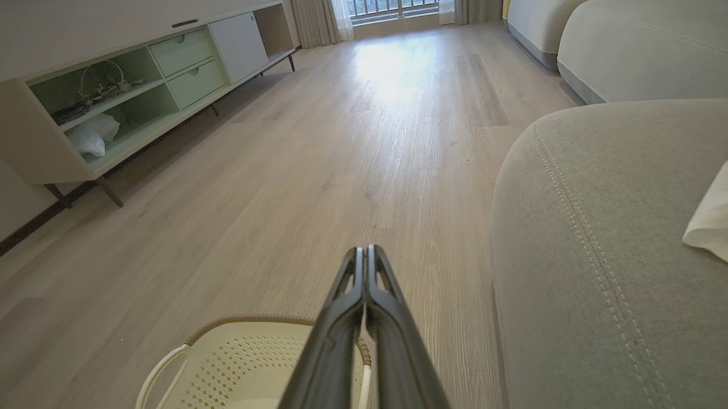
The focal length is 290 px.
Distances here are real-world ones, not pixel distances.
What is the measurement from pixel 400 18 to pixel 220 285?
336.1 cm

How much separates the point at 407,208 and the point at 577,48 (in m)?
0.986

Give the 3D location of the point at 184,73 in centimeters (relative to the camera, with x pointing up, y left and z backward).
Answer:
(62.9, 86.1, -140.1)

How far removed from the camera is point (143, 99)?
54.58 inches

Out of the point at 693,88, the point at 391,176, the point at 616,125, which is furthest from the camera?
the point at 391,176

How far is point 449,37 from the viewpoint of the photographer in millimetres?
2557

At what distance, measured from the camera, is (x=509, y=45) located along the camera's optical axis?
2.046 m

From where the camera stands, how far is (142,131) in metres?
1.279

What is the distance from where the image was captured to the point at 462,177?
0.923 metres

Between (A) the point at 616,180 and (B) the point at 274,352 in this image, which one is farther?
(B) the point at 274,352

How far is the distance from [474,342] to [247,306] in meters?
0.484

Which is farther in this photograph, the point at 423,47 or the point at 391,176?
the point at 423,47

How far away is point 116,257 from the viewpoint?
35.70 inches

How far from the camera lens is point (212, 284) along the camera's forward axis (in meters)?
0.746

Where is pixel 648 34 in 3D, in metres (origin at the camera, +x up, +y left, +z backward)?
(0.449, -0.752, -0.748)

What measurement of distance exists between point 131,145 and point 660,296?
152.9cm

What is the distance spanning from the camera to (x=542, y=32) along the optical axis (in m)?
1.465

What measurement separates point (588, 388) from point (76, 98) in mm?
1675

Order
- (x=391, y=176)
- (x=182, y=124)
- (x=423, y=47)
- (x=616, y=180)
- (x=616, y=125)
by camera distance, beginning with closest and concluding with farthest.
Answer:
1. (x=616, y=180)
2. (x=616, y=125)
3. (x=391, y=176)
4. (x=182, y=124)
5. (x=423, y=47)

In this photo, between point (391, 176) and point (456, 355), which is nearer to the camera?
point (456, 355)

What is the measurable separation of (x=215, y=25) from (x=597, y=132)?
1849 millimetres

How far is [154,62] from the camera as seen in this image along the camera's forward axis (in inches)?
49.04

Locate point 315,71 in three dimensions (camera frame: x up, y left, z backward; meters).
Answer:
(1.072, 0.388, -2.389)
